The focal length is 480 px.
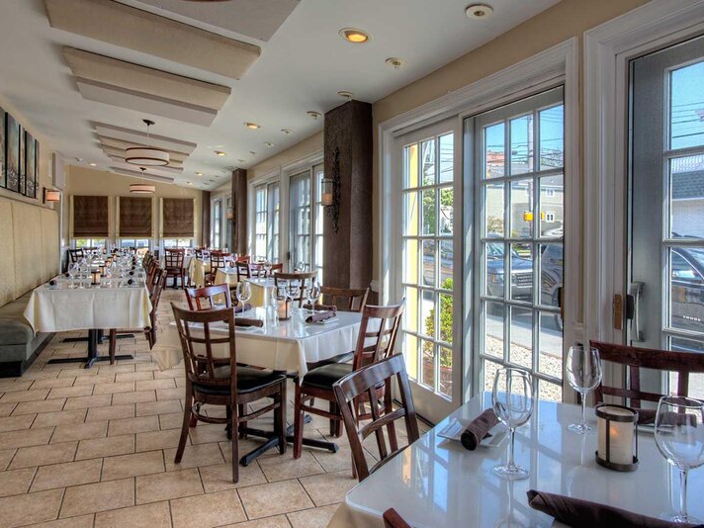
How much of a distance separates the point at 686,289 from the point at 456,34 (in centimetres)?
196

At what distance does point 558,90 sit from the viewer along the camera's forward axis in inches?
108

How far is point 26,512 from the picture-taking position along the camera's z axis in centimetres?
235

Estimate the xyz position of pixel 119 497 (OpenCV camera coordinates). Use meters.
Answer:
(-1.21, 1.22, 2.50)

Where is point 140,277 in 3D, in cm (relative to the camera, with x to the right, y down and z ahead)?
(-260, 16, 594)

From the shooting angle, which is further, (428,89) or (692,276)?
(428,89)

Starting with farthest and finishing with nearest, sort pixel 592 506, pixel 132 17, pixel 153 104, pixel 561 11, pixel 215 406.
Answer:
pixel 153 104, pixel 215 406, pixel 132 17, pixel 561 11, pixel 592 506

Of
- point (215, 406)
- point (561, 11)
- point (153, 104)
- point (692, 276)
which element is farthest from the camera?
point (153, 104)

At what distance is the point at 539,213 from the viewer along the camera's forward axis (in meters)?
2.86

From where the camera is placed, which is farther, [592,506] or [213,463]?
[213,463]

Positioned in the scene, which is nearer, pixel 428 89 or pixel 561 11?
pixel 561 11

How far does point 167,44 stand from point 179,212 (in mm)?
11597

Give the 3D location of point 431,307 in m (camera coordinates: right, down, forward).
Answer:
(0.64, 0.34, 3.85)

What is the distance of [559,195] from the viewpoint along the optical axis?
2.72 meters

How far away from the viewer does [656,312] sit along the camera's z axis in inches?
88.1

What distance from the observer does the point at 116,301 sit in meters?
4.87

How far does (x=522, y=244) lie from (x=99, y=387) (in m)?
3.81

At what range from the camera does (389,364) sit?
1628mm

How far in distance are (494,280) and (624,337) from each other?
99cm

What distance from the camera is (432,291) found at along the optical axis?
3.84m

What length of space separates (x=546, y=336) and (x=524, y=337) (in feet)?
0.54

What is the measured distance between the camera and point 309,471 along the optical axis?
9.34ft
